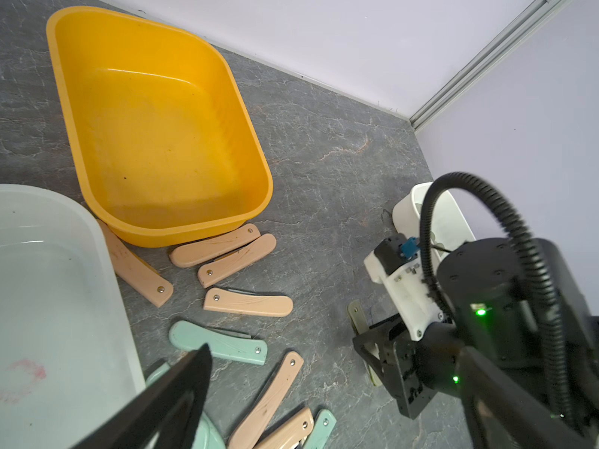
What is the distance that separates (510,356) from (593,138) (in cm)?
59.2

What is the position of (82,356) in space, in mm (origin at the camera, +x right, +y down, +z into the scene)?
(-174, 100, 225)

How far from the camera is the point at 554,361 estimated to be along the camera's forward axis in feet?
0.380

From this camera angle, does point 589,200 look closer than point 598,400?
No

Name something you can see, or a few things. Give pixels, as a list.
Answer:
- glossy yellow tub (181,239)

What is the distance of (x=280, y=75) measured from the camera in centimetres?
49.3

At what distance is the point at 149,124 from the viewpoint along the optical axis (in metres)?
0.328

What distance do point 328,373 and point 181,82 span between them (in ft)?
1.356

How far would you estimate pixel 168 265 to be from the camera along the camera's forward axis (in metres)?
0.280

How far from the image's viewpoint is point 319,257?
0.371m

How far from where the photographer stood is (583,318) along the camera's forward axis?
126mm

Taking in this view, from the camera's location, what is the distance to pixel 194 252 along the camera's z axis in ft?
0.943

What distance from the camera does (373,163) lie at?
1.744ft

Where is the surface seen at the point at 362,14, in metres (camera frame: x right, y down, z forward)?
(0.122, -0.378, 0.470)

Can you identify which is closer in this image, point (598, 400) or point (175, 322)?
point (598, 400)

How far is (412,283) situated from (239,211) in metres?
0.217

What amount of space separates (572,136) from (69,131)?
0.793 m

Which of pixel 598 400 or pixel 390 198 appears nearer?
pixel 598 400
